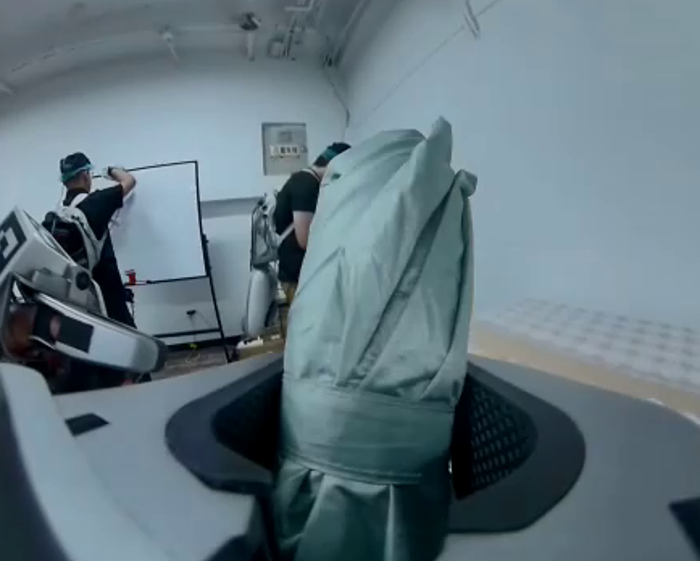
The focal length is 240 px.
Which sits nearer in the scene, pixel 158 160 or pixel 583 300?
pixel 583 300

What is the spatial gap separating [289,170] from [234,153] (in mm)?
567

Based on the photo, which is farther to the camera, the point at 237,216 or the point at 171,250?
the point at 237,216

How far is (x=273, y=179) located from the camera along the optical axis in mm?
2244

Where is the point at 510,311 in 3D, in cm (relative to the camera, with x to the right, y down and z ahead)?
(57.6, 13.3, 78.6)

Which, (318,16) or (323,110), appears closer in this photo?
(318,16)

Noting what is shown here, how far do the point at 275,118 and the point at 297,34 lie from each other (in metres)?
0.89

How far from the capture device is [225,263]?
2308 millimetres

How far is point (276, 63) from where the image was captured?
1893 millimetres

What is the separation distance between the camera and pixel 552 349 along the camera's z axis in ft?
1.71

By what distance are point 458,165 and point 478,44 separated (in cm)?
63.8

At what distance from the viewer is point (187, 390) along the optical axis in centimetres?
7.4

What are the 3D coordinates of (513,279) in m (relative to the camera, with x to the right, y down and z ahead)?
(0.752, 0.020, 0.991)

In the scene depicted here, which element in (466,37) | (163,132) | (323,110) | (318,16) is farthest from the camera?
(323,110)

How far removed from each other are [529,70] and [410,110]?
2.876ft

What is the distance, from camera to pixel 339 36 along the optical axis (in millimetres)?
1647

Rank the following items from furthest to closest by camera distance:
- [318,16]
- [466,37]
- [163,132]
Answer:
[163,132]
[318,16]
[466,37]

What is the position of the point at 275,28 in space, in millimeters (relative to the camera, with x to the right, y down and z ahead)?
(-770, -2280, 1483)

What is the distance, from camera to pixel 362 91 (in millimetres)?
1823

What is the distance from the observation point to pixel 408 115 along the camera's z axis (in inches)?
53.79

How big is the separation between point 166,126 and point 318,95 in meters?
1.58

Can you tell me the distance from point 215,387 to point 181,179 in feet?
6.80

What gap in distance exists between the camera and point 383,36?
1.31 meters
